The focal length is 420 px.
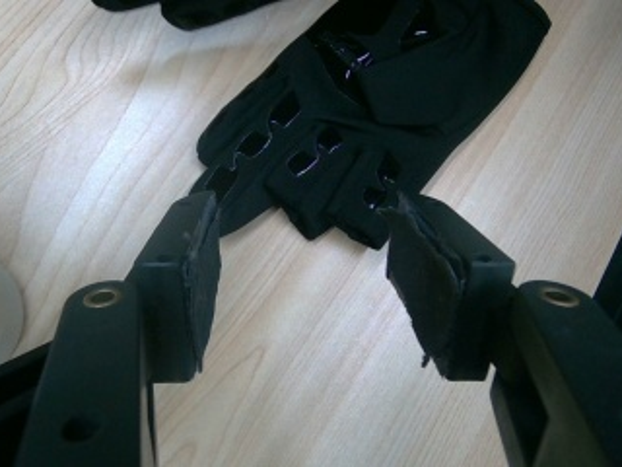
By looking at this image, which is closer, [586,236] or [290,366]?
[290,366]

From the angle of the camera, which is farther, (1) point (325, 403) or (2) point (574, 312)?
(1) point (325, 403)

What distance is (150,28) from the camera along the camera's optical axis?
0.208 meters

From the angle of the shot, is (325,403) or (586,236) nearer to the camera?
(325,403)

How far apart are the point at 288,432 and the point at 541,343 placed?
13.8cm

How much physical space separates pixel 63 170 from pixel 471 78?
208 millimetres

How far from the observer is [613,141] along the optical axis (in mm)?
253

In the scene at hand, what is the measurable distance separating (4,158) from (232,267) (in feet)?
0.372

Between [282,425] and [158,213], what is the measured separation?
0.107m

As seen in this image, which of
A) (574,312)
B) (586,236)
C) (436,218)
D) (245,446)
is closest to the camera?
(574,312)

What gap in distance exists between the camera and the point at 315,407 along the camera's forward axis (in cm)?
18.1

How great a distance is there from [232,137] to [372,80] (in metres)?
0.074

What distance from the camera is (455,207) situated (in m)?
0.220

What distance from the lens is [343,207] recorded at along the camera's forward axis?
0.191 metres

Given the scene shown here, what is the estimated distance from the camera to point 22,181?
176mm

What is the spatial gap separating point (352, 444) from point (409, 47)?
19.2 centimetres

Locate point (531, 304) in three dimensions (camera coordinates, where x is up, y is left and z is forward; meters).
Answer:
(-0.012, -0.036, 0.072)

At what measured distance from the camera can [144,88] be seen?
0.199 m

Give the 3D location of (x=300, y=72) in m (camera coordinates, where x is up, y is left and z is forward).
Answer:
(0.078, 0.006, 0.203)

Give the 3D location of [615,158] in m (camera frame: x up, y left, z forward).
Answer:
(0.042, -0.170, 0.250)

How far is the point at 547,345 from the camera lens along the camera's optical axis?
0.208 feet

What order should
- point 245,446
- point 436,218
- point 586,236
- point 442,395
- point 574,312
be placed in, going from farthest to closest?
point 586,236, point 442,395, point 245,446, point 436,218, point 574,312

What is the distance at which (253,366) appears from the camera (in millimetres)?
180
